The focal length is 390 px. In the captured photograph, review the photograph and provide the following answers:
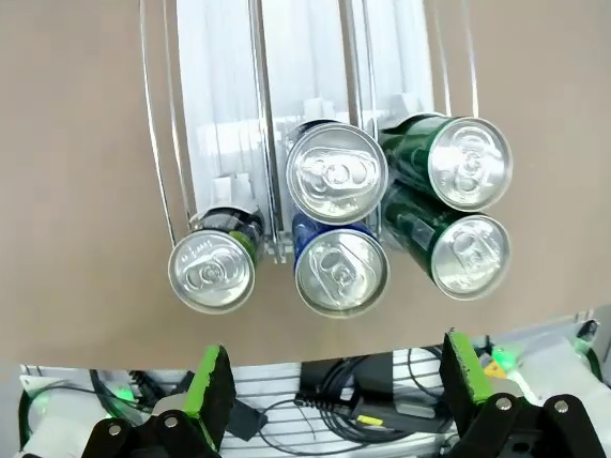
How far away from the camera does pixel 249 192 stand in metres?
0.321

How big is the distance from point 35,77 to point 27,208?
13.3 centimetres

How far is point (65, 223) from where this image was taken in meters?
0.334

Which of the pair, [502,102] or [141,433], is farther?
[502,102]

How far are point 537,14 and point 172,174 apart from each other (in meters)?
0.395

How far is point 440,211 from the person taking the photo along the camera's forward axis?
0.222 m

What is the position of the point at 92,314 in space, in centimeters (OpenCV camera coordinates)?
(-22.6, 8.7, 36.0)

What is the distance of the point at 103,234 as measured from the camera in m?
0.339

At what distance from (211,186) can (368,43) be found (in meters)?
0.184

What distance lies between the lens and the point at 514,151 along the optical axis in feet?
1.107

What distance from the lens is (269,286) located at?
0.360m

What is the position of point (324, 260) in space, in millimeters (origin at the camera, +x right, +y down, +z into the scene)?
(10, 17, 207)

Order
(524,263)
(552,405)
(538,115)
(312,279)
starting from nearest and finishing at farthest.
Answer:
1. (552,405)
2. (312,279)
3. (538,115)
4. (524,263)

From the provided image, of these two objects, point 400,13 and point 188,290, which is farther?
point 400,13

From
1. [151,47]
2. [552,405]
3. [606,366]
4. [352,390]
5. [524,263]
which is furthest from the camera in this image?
[606,366]

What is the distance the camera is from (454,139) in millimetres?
194

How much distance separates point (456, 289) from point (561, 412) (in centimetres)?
13.5

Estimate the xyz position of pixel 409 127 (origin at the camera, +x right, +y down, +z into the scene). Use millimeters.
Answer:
(70, -70, 252)

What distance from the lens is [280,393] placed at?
56.4cm

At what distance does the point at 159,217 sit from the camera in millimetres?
338

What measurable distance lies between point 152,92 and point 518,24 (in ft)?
1.159

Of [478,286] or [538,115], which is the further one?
[538,115]

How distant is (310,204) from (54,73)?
298 millimetres
